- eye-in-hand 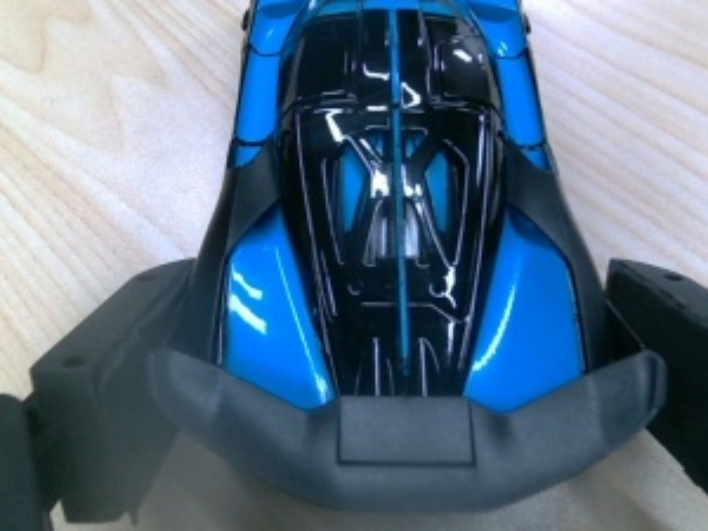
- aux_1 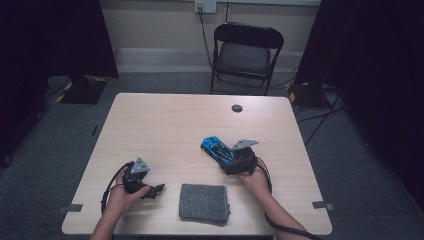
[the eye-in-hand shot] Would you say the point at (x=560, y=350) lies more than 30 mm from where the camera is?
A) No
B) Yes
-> B) Yes
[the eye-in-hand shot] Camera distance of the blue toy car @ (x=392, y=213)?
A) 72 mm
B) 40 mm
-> A) 72 mm
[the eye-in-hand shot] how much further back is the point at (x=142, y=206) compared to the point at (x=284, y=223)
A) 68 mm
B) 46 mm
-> B) 46 mm
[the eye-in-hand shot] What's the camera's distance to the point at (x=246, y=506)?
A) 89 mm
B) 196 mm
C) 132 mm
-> A) 89 mm
